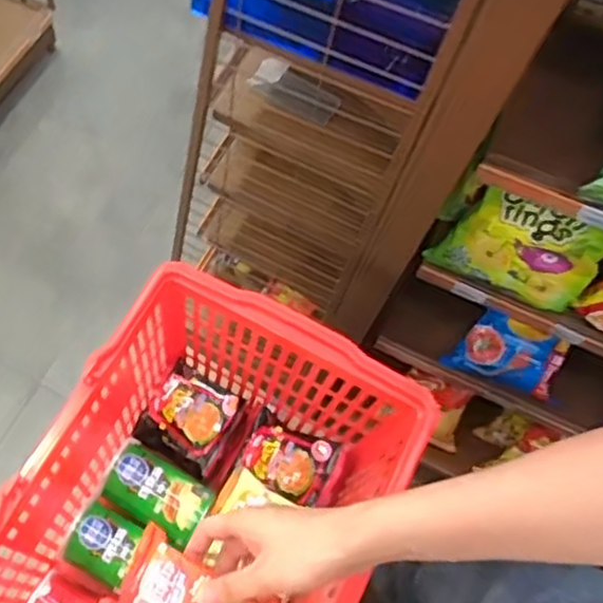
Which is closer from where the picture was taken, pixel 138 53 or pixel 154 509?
pixel 154 509

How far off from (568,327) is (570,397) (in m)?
0.346

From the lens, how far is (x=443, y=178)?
0.824m

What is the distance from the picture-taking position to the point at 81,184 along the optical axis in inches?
71.75

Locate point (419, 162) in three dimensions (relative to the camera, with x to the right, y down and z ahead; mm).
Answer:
(114, -144, 799)

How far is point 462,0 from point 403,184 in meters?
0.258

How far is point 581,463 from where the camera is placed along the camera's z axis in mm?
493

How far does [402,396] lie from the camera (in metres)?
0.718

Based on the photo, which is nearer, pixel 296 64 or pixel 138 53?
pixel 296 64

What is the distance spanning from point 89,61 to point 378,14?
5.019ft

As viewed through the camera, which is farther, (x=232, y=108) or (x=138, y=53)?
(x=138, y=53)

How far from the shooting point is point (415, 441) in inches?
28.09

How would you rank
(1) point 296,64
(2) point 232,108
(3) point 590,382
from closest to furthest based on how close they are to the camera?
(1) point 296,64
(2) point 232,108
(3) point 590,382

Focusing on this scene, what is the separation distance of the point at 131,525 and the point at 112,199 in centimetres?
122.5

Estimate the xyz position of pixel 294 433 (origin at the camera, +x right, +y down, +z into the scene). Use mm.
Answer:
(-14, 142, 850)

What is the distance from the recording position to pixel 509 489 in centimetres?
51.3

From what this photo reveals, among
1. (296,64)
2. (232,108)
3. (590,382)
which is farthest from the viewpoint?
(590,382)

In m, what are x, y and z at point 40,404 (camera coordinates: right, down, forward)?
(-0.552, 0.217, 1.535)

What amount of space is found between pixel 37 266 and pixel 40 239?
7.1cm

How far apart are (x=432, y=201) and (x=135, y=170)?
1.298 meters

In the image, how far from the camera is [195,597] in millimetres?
577

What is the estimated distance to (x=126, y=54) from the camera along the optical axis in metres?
1.927

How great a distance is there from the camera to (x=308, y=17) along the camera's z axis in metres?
0.661
